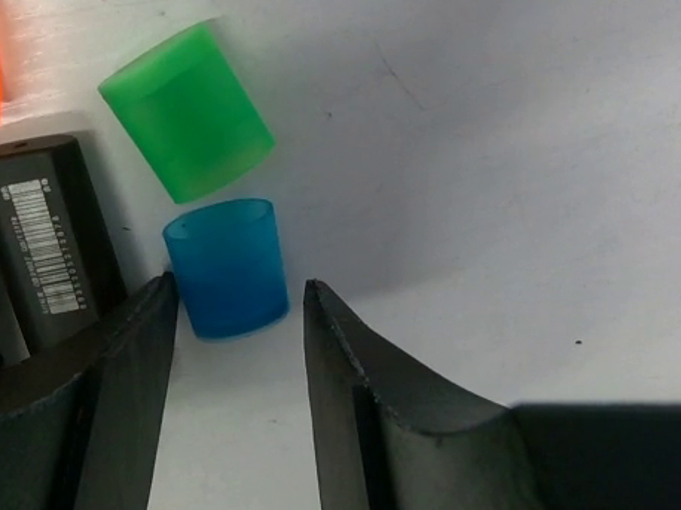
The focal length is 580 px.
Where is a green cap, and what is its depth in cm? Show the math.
Pixel: (179, 98)
Endpoints: (149, 53), (231, 180)
Size in pixels = sqrt((231 - 149)**2 + (180 - 53)**2) = 151 px
True size ~ 3.2 cm
Distance from the camera = focal length * true size / size in pixels = 580 * 3.2 / 151 = 12.3 cm
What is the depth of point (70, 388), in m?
0.077
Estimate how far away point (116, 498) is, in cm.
9.2
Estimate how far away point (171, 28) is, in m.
0.124
